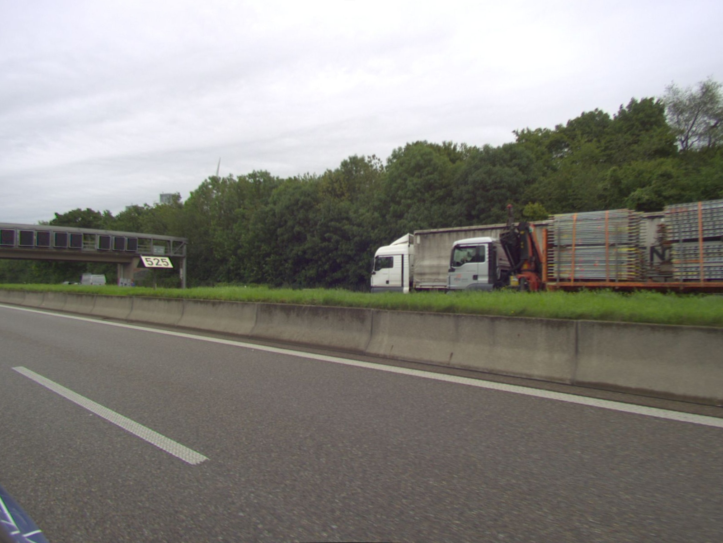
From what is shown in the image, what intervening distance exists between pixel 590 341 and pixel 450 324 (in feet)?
6.61

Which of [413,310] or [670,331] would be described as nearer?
[670,331]

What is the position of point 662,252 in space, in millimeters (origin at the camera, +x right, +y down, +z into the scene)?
(8163, -500, 12405)

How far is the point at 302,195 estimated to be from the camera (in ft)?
179

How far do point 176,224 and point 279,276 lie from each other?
79.5 ft

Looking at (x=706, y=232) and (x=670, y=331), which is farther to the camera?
(x=706, y=232)

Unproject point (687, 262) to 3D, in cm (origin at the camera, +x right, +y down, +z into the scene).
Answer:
(849, -23, 1195)

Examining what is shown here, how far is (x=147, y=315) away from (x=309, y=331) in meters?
7.51

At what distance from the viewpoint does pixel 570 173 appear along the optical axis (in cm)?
3984

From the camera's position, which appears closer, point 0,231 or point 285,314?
point 285,314

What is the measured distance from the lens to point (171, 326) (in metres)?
12.7

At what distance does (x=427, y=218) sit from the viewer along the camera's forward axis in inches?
1648

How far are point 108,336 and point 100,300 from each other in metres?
6.66

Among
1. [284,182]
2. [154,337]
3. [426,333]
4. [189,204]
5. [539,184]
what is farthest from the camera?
[189,204]

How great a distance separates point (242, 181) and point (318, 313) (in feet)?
206

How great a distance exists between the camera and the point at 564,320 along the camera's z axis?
6.10m

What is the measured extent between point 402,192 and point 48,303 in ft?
103

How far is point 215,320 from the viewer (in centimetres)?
1159

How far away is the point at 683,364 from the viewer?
5230 mm

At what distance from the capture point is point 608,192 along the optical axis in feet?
112

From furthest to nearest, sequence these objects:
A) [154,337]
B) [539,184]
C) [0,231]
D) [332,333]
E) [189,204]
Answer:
[189,204], [0,231], [539,184], [154,337], [332,333]

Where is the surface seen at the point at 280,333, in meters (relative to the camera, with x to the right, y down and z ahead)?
(-1.76, 1.30, 9.74)

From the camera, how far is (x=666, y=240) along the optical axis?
1227 centimetres
